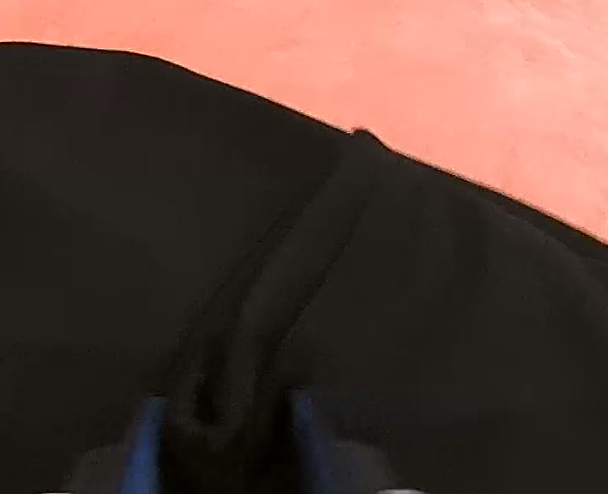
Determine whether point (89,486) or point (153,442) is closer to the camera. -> point (89,486)
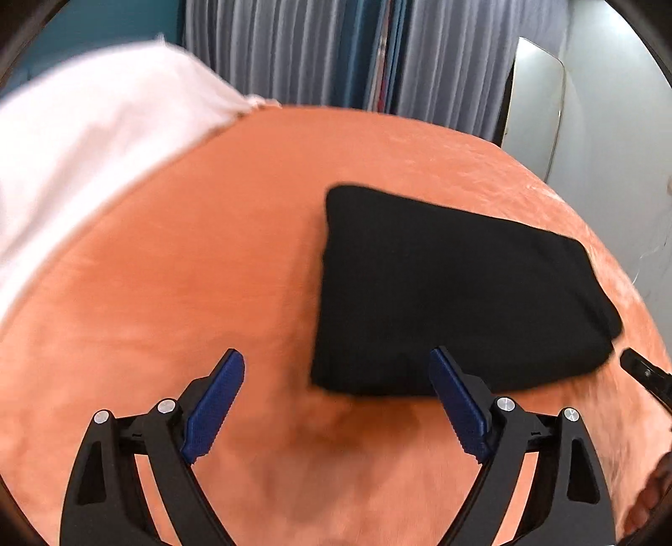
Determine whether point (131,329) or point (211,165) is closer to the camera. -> point (131,329)
